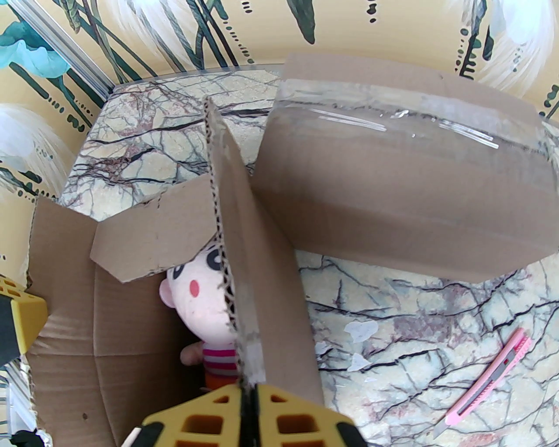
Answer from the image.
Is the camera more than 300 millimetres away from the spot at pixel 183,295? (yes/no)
no
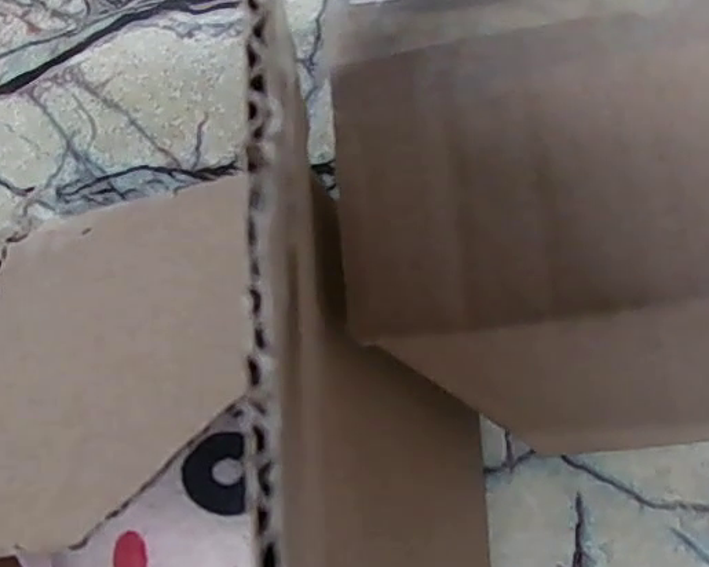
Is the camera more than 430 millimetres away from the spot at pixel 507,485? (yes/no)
no
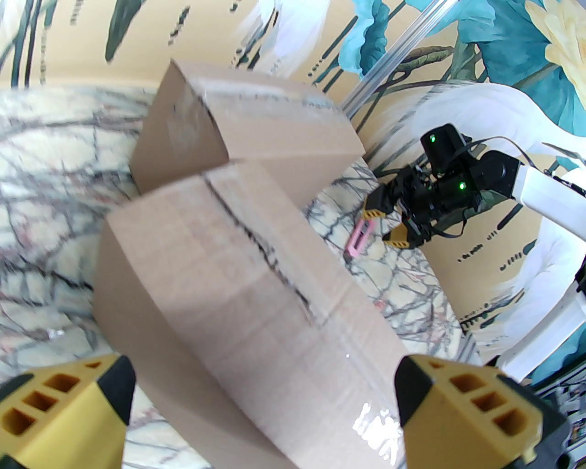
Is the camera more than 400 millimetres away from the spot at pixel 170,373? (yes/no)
no
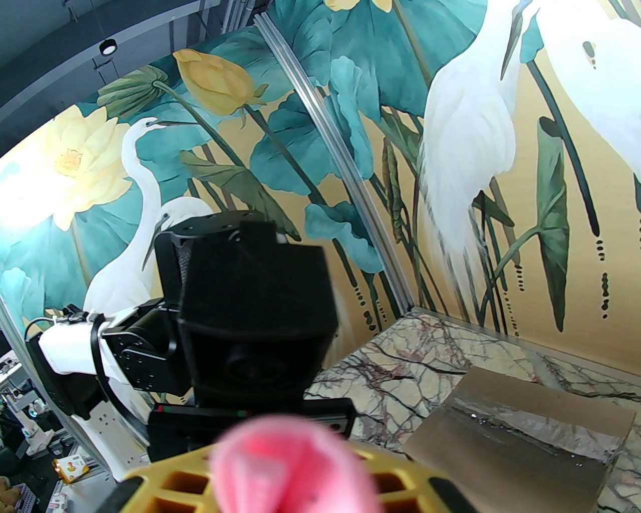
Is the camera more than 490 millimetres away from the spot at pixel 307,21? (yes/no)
yes
